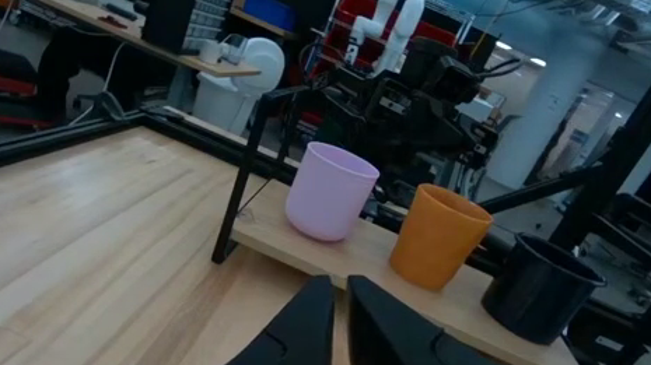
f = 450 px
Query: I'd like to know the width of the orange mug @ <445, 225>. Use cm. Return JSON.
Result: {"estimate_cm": 7.9}
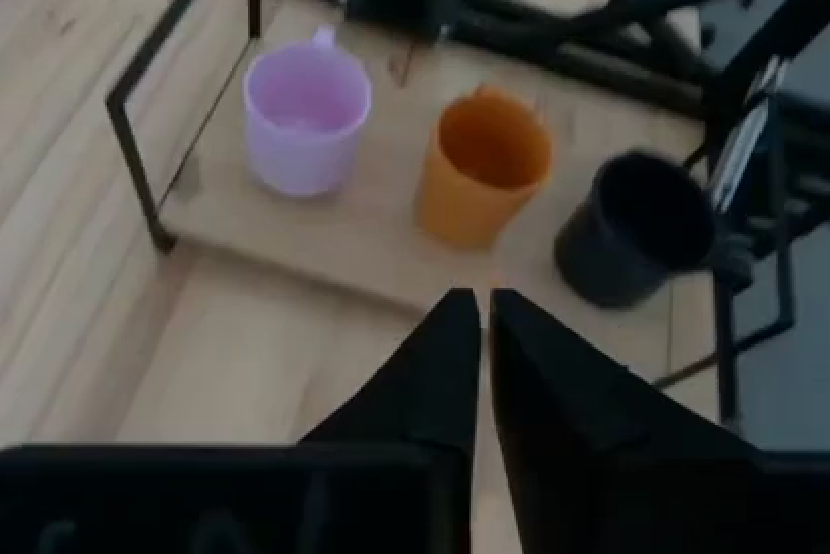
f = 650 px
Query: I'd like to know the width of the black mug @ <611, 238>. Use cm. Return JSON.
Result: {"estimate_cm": 12.6}
